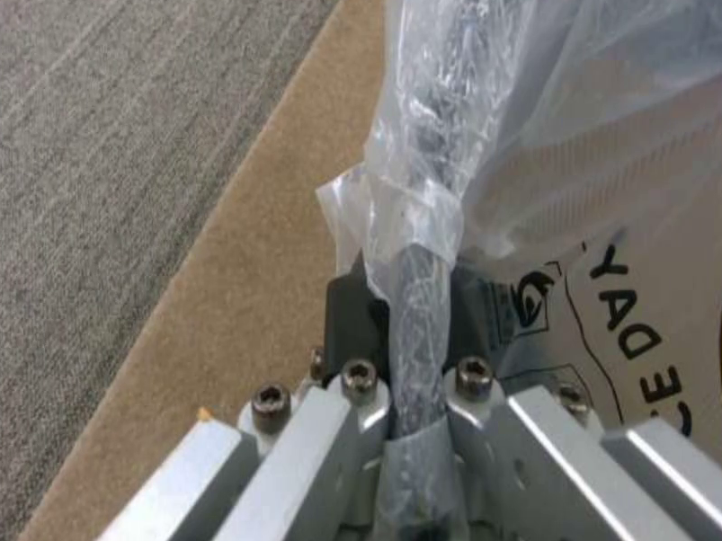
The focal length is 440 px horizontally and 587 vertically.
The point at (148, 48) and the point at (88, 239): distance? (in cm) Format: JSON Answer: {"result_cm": 21.6}
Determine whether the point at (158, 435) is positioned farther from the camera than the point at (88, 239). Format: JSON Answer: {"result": false}
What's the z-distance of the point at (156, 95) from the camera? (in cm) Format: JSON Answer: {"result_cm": 52.2}
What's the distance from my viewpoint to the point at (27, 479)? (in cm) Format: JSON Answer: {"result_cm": 35.8}
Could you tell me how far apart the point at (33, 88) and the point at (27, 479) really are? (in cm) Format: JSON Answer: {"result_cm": 35.2}
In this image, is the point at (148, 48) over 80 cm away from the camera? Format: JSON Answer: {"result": false}
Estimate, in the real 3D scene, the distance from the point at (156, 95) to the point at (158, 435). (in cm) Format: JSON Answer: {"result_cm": 31.2}
